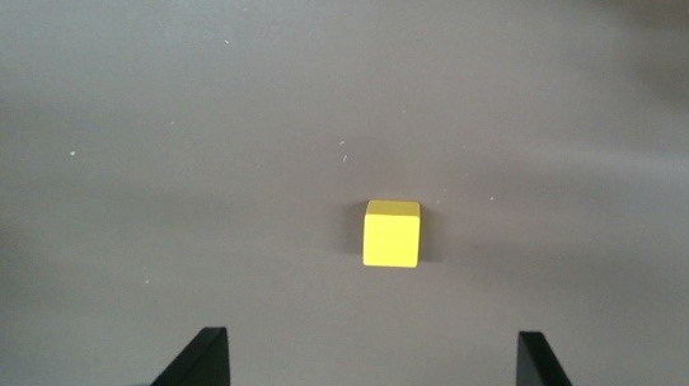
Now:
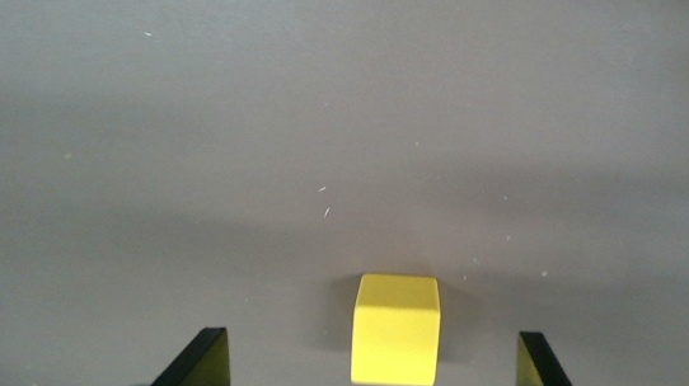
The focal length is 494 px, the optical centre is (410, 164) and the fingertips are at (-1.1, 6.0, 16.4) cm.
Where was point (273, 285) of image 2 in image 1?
[309, 209]
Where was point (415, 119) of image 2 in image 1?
[402, 95]
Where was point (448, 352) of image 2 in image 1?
[426, 252]
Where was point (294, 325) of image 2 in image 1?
[323, 236]
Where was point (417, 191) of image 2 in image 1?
[405, 143]
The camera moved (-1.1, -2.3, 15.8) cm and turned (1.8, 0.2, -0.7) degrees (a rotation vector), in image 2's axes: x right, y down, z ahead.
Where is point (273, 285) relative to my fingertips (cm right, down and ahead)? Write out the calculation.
Same point in image 1: (309, 209)
Lens distortion: small
Without the rotation = (309, 209) rotated by (-1.8, -0.2, 0.7) degrees = (306, 223)
Parallax in y = 223 - 285 = -62 px
Pixels from centre = 223 - 164 = 59 px
Depth = (focal length * move down - pixels from centre * move ahead) / parallax = (494 * (-2.3) - 59 * 15.8) / (-62) = (-1136.2 - 932.2) / (-62) = -2068.4 / (-62) = 33.4 cm
Right of the camera = (x - centre x) * depth / focal length = (273 - 410) * 33.4 / 494 = -9.3 cm
Down from the camera = (y - centre y) * depth / focal length = (285 - 164) * 33.4 / 494 = 8.2 cm
Offset = (right, down, depth) - fingertips = (-9.3, 8.2, 33.4) - (-1.1, 6.0, 16.4) = (-8.2, 2.2, 17.0) cm
Between the fingers? no
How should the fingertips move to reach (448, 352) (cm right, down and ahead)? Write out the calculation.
Same point in image 1: (426, 252)
Lens distortion: small
Without the rotation = (426, 252) rotated by (-1.8, -0.2, 0.7) degrees = (423, 268)
Parallax in y = 268 - 352 = -84 px
Pixels from centre = 268 - 164 = 104 px
Depth = (focal length * move down - pixels from centre * move ahead) / parallax = (494 * (-2.3) - 104 * 15.8) / (-84) = (-1136.2 - 1643.2) / (-84) = -2779.4 / (-84) = 33.1 cm
Right of the camera = (x - centre x) * depth / focal length = (448 - 410) * 33.1 / 494 = 2.5 cm
Down from the camera = (y - centre y) * depth / focal length = (352 - 164) * 33.1 / 494 = 12.6 cm
Offset = (right, down, depth) - fingertips = (2.5, 12.6, 33.1) - (-1.1, 6.0, 16.4) = (3.6, 6.6, 16.7) cm
Between the fingers? no
